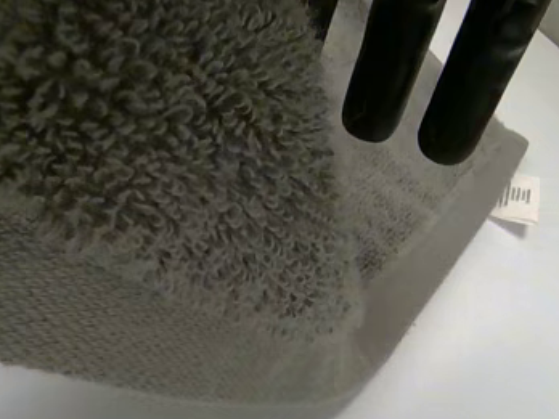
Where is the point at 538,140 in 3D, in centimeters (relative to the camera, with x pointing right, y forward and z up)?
(16.8, 42.8, 4.5)

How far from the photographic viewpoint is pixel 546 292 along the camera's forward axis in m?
0.30

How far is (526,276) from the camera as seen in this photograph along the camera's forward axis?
0.30m

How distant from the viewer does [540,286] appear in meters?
0.30

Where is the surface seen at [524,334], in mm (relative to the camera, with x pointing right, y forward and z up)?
(99, 265, -51)

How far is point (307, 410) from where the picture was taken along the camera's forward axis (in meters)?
0.19

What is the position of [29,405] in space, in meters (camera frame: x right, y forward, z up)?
(-0.060, 0.146, -0.047)

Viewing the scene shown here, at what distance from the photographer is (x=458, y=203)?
306mm

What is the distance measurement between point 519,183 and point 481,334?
0.455 feet

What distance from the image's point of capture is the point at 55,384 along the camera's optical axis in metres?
0.15

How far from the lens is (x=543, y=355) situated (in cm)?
26.2

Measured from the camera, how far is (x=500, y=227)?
315 millimetres

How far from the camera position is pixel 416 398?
0.21 metres
